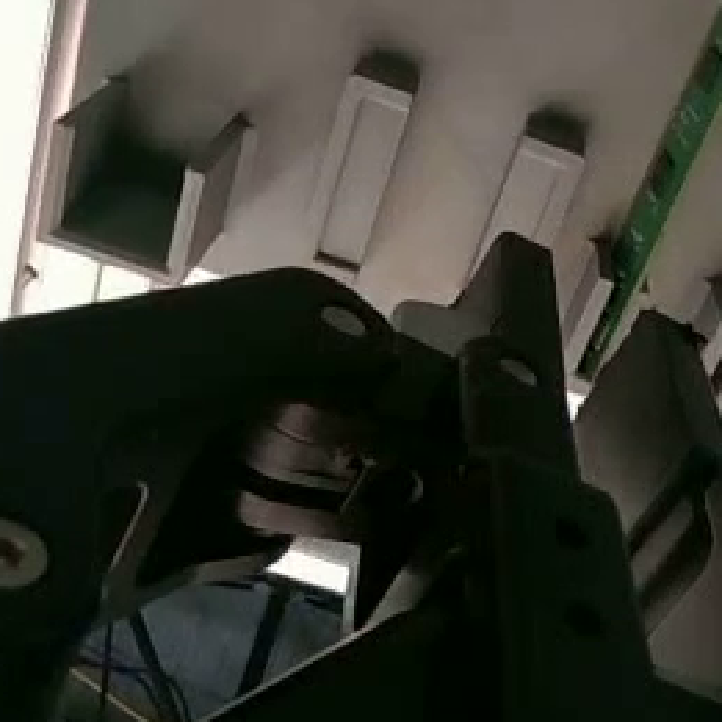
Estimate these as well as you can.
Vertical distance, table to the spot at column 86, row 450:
22 centimetres
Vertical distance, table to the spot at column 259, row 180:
0 centimetres
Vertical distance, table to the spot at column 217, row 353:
20 centimetres
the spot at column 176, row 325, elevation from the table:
20 centimetres
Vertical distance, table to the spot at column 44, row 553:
23 centimetres
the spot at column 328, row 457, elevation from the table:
20 centimetres
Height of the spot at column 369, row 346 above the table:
19 centimetres
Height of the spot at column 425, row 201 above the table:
0 centimetres
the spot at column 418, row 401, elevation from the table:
19 centimetres
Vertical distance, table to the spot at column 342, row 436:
20 centimetres
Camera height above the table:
29 centimetres
